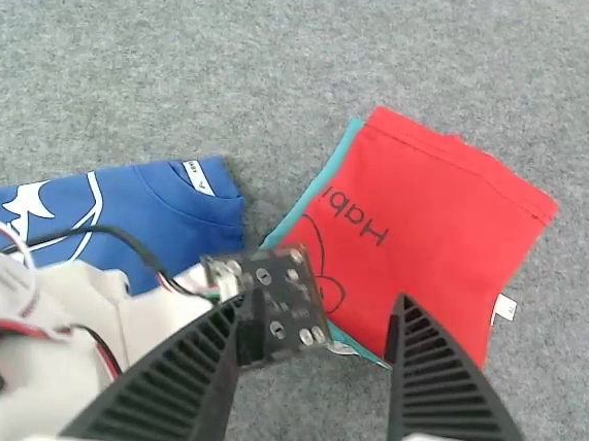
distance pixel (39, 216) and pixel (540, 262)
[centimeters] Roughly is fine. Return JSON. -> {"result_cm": 39}
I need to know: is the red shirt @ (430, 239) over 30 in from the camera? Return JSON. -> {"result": false}
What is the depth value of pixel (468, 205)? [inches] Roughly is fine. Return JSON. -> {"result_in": 13}
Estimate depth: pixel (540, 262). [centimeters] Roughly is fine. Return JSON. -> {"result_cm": 38}
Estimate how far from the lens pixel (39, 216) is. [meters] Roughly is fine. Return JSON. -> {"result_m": 0.33}
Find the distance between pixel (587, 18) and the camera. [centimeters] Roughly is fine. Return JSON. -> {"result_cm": 50}
